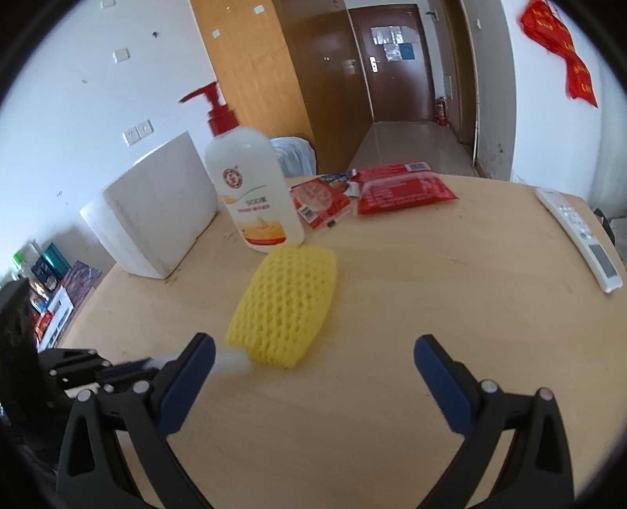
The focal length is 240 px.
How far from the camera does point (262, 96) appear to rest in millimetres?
1277

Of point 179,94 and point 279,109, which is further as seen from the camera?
point 279,109

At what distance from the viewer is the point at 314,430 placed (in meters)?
0.14

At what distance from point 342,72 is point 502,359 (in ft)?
8.79

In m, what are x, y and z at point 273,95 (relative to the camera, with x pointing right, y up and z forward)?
(-0.267, 1.115, 1.256)

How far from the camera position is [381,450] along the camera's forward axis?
116mm

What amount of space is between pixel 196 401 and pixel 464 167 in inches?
94.09

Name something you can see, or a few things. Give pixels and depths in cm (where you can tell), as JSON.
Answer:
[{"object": "white foam block", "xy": [157, 212], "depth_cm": 27.5}, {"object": "yellow sleeve", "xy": [286, 309], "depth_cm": 17.7}, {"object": "white remote", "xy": [579, 239]}]

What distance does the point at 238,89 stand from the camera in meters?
1.26

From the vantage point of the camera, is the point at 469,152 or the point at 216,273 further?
the point at 469,152

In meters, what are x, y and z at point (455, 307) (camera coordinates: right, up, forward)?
(0.117, -0.034, 0.172)

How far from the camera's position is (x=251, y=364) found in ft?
0.60

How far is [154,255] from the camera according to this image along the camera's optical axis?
0.28m

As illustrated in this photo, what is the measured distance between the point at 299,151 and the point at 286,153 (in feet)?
0.33

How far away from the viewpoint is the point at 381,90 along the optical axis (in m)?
2.82

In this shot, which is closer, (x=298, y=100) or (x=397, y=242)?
(x=397, y=242)

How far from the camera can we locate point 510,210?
229 millimetres

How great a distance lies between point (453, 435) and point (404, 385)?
0.05m
